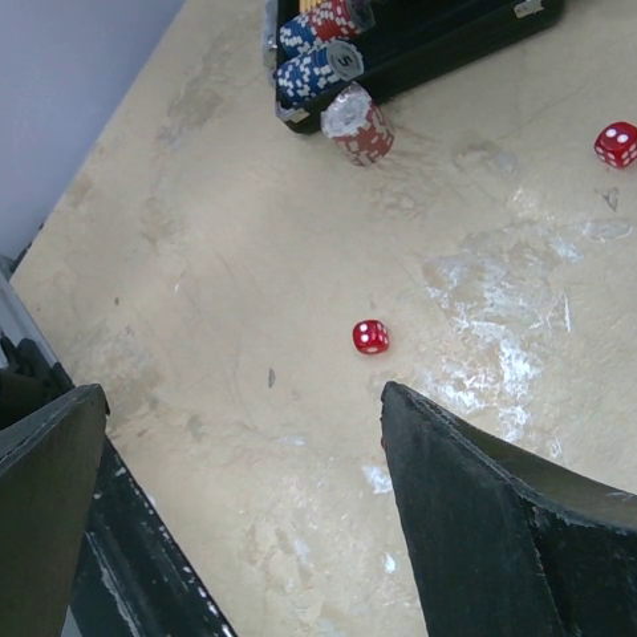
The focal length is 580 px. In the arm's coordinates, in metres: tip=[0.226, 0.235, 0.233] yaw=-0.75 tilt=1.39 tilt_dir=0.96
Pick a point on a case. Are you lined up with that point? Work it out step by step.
Case: at (430, 33)
Where the gripper would land if lowered vertically: (498, 544)
Gap right in the image: about 0.041 m (measured parallel to the ground, though from here the point appears left of the landing spot)
Gap up in the image: about 0.340 m
Image right, in the arm's axes = (cos(yaw), sin(yaw)) = (cos(-0.75), sin(-0.75)) = (0.732, -0.682)
Image up, in the arm's axes = (-sin(yaw), cos(yaw)) = (0.682, 0.732)
Move = gap right * image right + gap up * image up = 0.041 * (0.732, -0.682) + 0.340 * (0.682, 0.732) = (0.262, 0.221) m
New position = tip + move = (0.226, 0.235) + (0.262, 0.221) = (0.488, 0.456) m
Length of the move = sqrt(0.262^2 + 0.221^2) = 0.343 m
Lined up (within 0.02 m)? 0.343 >= 0.02, so no
